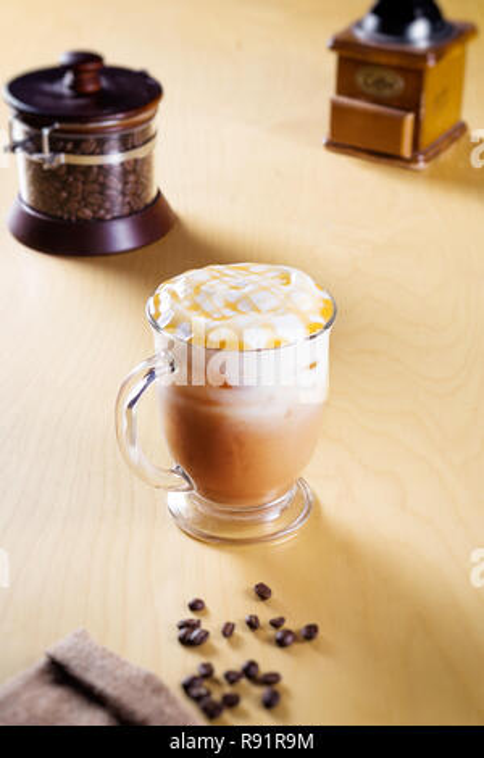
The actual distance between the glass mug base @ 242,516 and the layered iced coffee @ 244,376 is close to four inches.
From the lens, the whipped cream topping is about twenty-nine inches away.
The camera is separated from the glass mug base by thirty-one inches.
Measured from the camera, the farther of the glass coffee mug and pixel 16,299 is pixel 16,299.
